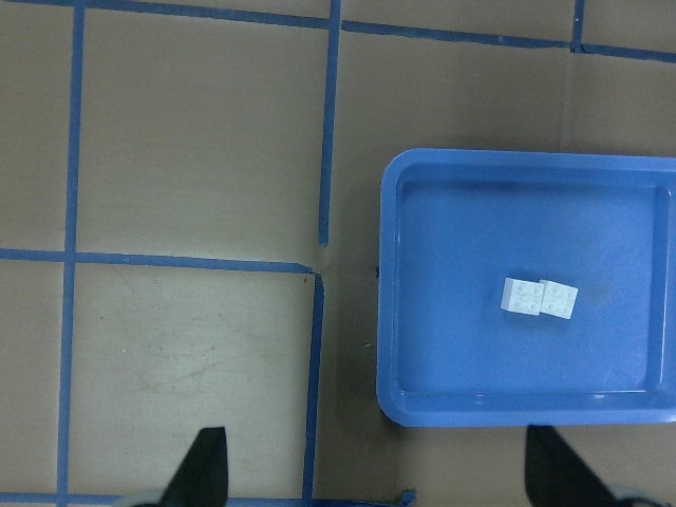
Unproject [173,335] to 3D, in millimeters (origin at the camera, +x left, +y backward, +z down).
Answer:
(164, -482, 79)

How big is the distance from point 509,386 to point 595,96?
0.31 metres

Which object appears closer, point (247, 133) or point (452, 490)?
point (247, 133)

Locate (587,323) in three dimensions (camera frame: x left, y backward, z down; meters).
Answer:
(-0.258, -0.512, 0.071)

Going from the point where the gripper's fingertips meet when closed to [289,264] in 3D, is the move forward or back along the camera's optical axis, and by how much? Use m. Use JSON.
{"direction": "forward", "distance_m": 0.327}

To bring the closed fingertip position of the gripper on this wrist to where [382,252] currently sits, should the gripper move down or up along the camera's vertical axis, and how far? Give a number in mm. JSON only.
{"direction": "up", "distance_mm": 60}

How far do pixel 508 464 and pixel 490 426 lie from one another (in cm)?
4.6

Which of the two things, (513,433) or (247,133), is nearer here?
(247,133)

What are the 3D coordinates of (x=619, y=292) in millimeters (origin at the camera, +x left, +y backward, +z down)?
(-292, -513, 38)

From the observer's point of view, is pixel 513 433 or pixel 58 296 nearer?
pixel 58 296

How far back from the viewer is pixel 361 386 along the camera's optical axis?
1.634 ft

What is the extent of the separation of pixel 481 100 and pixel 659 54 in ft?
0.64

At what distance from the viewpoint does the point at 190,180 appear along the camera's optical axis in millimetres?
476

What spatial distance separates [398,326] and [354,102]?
22.8 centimetres

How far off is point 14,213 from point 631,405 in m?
0.64

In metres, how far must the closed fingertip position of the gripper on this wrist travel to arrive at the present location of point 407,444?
0.38

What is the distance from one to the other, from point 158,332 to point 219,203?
5.50 inches

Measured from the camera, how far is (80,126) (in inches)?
18.32

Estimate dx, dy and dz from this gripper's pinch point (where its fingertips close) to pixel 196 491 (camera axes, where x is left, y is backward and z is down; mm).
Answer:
(46, 45, -2)

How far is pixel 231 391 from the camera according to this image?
0.49 meters

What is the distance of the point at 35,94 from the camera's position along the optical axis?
0.46m

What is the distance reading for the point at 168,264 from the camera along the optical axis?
47.8cm

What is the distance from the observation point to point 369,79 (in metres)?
0.48

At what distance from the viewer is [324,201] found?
0.49 metres

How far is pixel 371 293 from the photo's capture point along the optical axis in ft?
1.62
